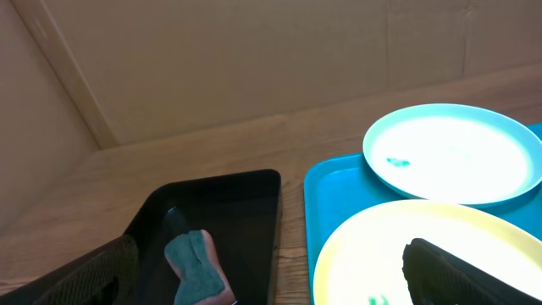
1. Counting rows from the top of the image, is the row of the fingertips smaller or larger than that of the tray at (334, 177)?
larger
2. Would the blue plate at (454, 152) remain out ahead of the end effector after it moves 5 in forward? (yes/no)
yes
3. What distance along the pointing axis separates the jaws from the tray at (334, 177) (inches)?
9.9
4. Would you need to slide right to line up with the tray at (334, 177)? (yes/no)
yes
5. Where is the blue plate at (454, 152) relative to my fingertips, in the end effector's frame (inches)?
9.0 to the right / 3.1 down / 9.3 forward
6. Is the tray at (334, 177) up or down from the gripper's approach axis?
down
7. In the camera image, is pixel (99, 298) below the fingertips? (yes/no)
yes
